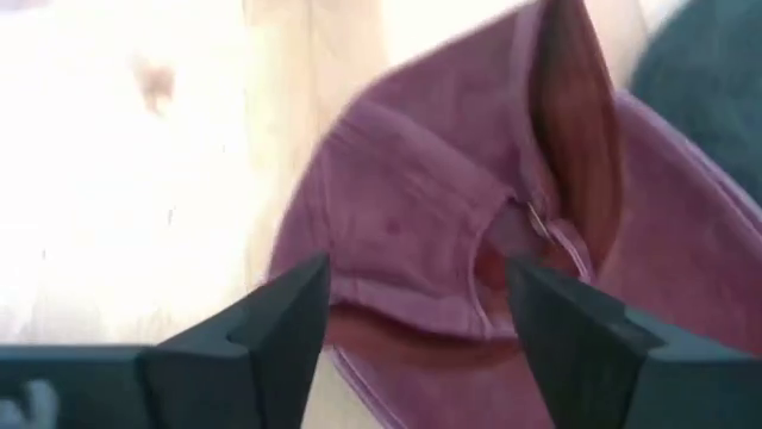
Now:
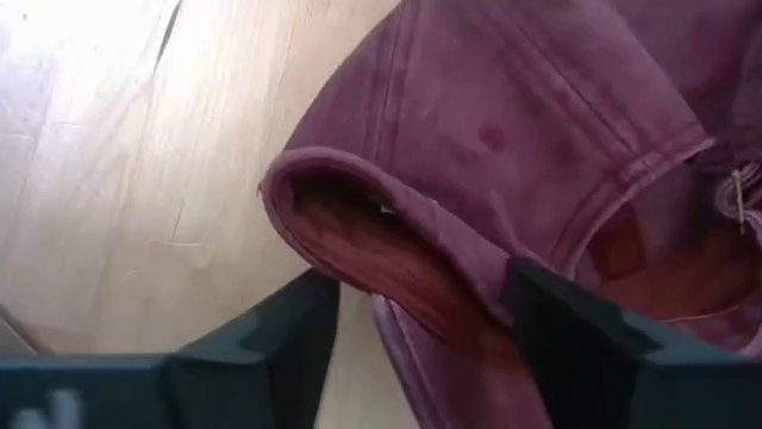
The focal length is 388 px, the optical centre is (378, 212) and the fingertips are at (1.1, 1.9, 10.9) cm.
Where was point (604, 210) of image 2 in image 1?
[469, 250]
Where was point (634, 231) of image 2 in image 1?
[496, 255]
